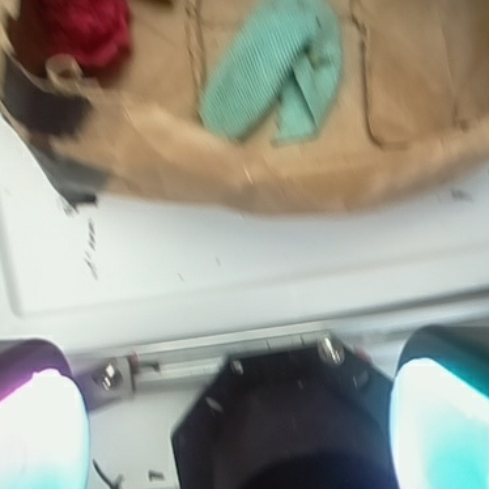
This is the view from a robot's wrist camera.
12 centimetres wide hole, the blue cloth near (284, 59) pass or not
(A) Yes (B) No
(A)
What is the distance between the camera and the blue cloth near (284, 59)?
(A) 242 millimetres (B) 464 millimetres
(A)
